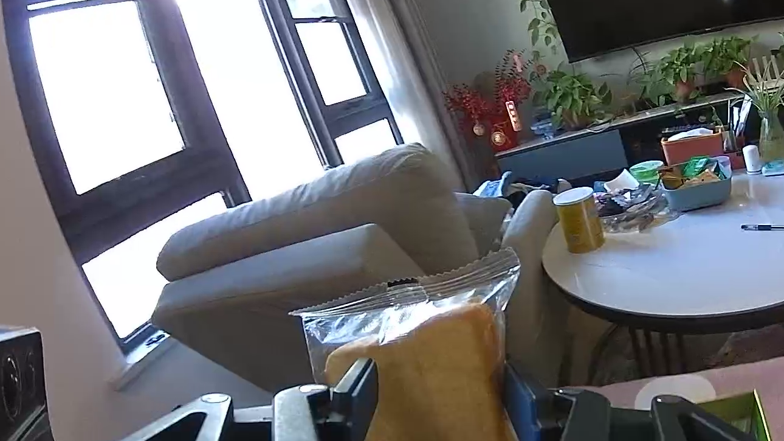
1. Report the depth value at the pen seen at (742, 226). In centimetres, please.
approximately 70.0 centimetres
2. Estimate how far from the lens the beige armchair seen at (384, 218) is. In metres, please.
approximately 0.580 metres
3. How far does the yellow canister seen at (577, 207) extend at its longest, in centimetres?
approximately 13.0 centimetres
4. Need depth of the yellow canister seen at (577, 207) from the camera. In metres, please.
approximately 0.860 metres
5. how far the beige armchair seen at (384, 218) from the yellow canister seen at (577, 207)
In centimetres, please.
approximately 44.5 centimetres
